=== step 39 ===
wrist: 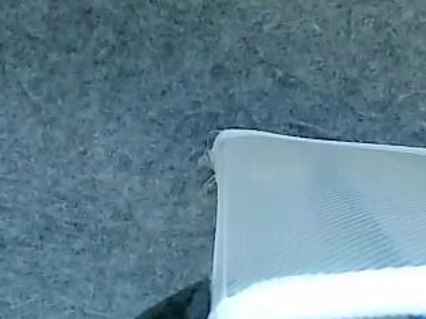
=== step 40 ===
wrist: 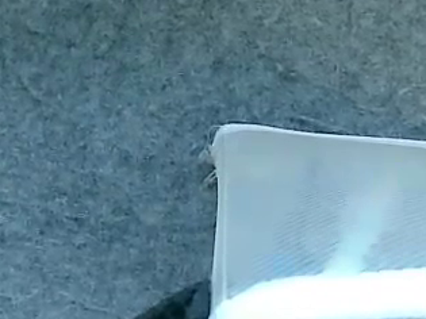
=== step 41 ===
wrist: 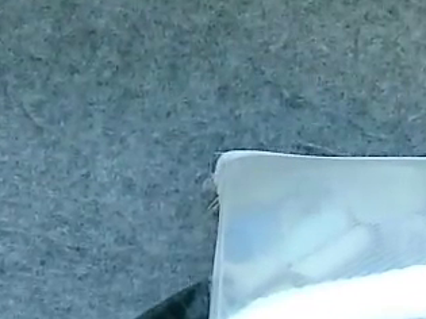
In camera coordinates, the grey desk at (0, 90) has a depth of 0.305 m.
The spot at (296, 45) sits 0.306 m from the camera.
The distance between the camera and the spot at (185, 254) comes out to 0.288 m.
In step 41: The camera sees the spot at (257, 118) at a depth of 0.299 m.
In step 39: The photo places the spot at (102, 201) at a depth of 0.300 m.
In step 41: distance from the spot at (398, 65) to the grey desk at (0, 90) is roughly 0.195 m
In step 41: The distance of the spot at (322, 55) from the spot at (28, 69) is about 0.144 m.
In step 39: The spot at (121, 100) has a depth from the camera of 0.309 m.
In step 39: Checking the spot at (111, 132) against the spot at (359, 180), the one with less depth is the spot at (359, 180).
